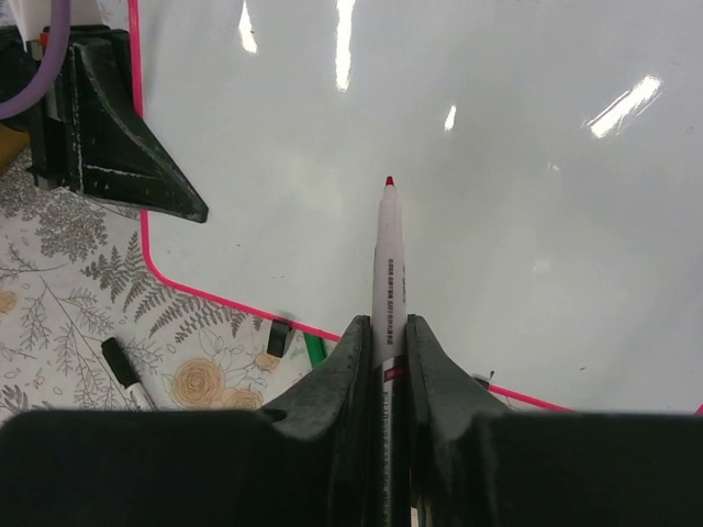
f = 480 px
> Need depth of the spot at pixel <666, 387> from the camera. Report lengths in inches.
12.1 in
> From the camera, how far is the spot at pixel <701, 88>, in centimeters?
22.2 cm
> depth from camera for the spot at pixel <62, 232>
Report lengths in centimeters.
41.8 cm
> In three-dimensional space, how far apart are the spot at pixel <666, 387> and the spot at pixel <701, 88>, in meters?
0.197 m
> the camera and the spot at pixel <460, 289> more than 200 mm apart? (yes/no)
yes
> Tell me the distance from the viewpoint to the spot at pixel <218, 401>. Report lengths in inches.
14.8 in
